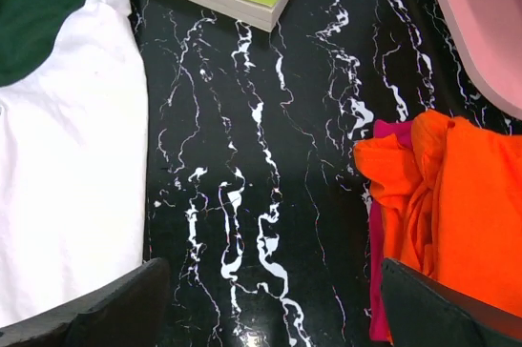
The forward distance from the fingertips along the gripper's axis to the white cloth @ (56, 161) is 199 mm.
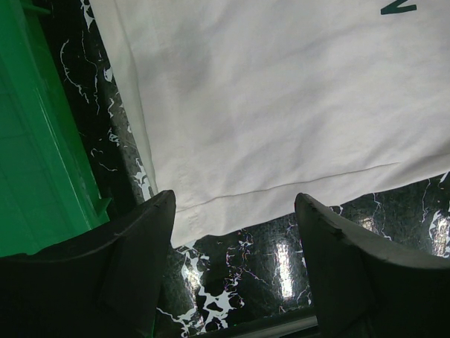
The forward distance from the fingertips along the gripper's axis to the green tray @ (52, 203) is 34 mm.
